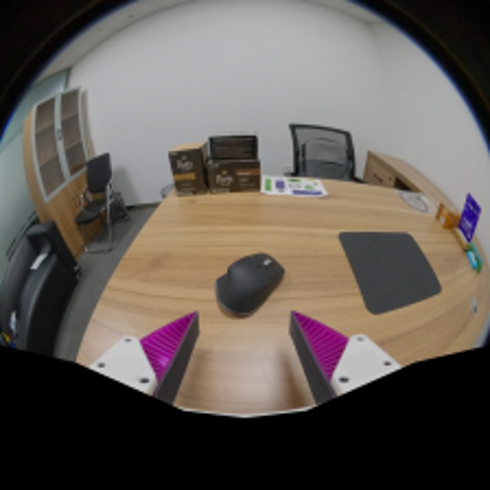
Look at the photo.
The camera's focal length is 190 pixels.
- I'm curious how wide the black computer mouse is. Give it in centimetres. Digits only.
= 6
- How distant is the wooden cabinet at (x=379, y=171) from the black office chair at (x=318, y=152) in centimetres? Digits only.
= 59
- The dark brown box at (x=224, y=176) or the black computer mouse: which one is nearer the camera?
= black computer mouse
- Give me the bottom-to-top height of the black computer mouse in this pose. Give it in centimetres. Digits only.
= 5
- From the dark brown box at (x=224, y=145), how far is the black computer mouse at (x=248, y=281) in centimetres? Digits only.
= 38
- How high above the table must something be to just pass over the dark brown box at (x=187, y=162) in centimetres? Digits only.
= 15
